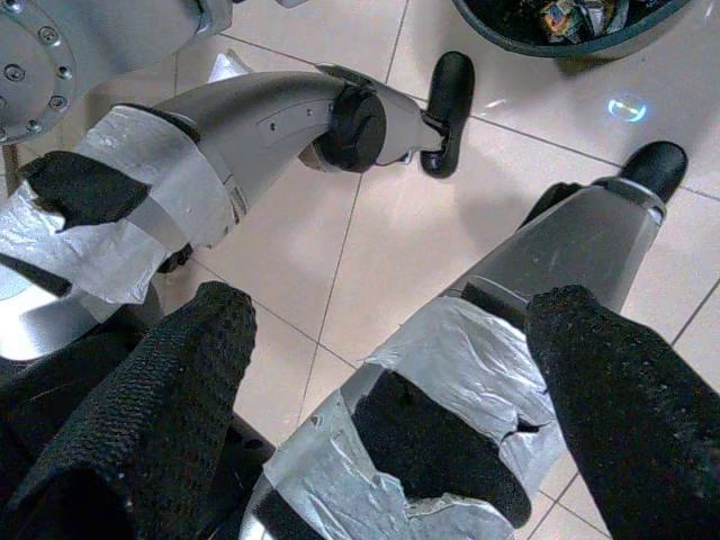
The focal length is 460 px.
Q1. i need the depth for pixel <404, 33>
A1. Around 0.686 m.

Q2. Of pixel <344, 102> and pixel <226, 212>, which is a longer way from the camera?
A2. Farther: pixel <344, 102>

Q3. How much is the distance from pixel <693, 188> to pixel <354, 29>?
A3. Straight line: 0.531 m.

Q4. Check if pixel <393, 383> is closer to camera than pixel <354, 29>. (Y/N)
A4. Y.

